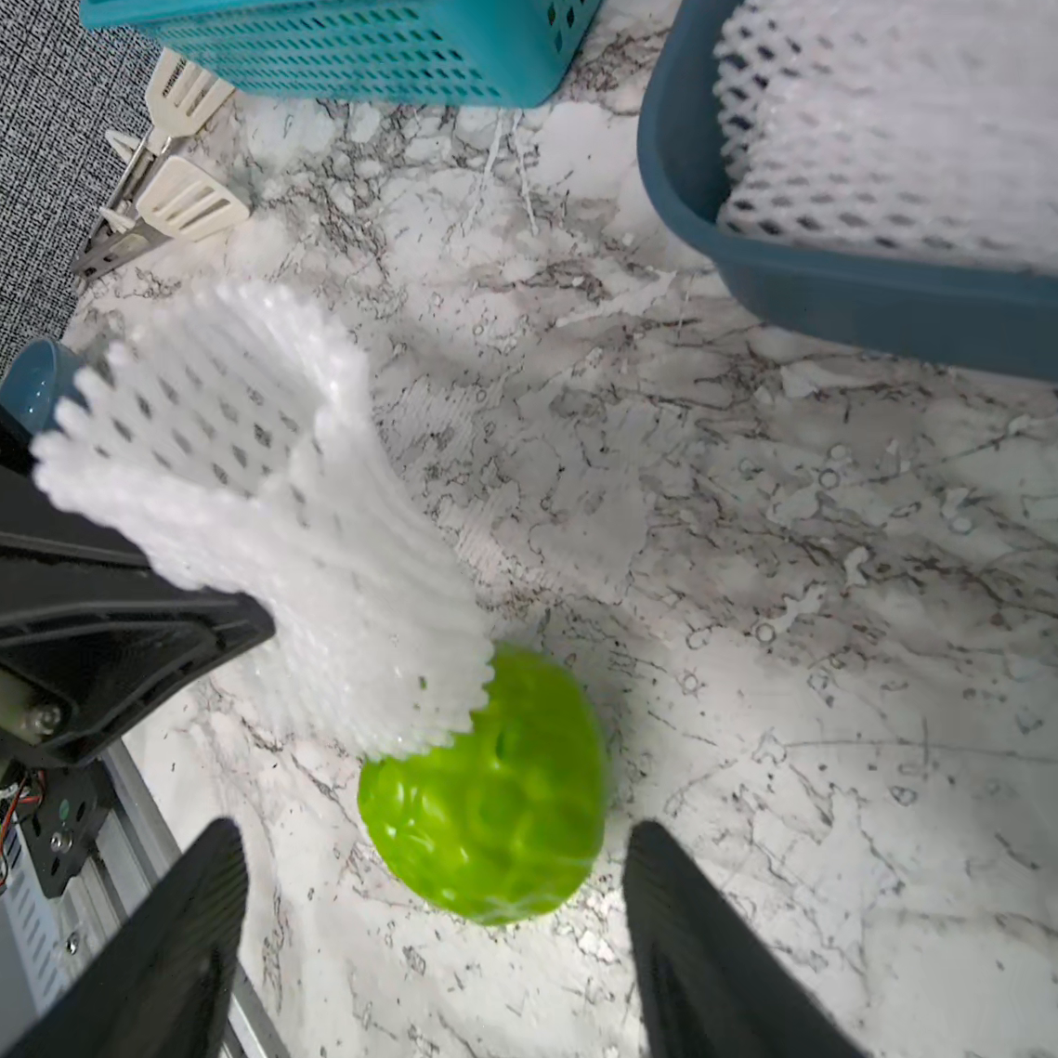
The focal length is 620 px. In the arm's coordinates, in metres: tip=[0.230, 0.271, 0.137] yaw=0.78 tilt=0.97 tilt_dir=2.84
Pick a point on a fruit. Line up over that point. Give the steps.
Fruit: pixel (487, 813)
Going straight down, the gripper lands at: (681, 810)
Gap right in the picture ≈ -0.031 m
Gap up in the picture ≈ 0.001 m
Picture right, in the arm's axes = (cos(yaw), sin(yaw)) = (cos(0.78), sin(0.78)) = (0.711, 0.703)
Picture up, in the arm's axes = (-sin(yaw), cos(yaw)) = (-0.703, 0.711)
Move = gap right * picture right + gap up * picture up = -0.031 * (0.711, 0.703) + 0.001 * (-0.703, 0.711) = (-0.023, -0.021) m
Goal = tip + move = (0.230, 0.271) + (-0.023, -0.021) = (0.207, 0.250) m
Length of the move = sqrt((-0.023)^2 + (-0.021)^2) = 0.031 m
Lined up before the move (within 0.02 m)? 0.031 >= 0.02, so no
